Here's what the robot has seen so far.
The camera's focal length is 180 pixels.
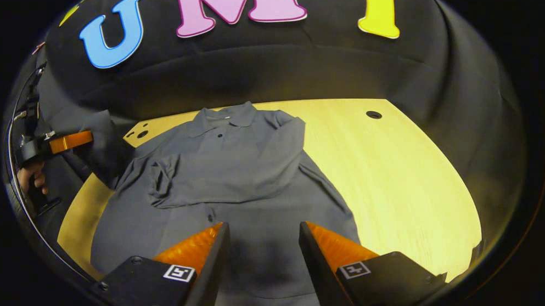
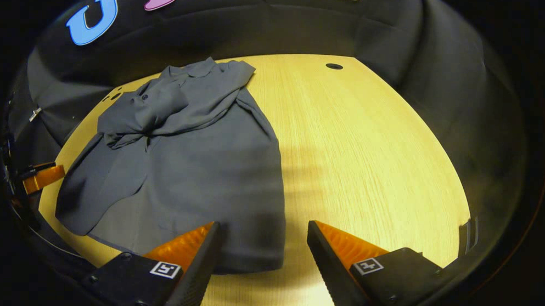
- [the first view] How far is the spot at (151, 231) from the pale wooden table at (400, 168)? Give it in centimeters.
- About 50.2 cm.
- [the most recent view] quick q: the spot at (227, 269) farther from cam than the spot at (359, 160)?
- No
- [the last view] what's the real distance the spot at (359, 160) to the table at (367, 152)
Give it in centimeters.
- My estimate is 2.5 cm.
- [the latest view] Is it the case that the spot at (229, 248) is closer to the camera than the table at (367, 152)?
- Yes
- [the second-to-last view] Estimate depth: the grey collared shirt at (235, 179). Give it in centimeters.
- Its depth is about 30.8 cm.
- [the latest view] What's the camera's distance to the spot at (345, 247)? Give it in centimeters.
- Close to 9.1 cm.
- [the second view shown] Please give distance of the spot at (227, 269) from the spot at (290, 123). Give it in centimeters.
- 25.4 cm
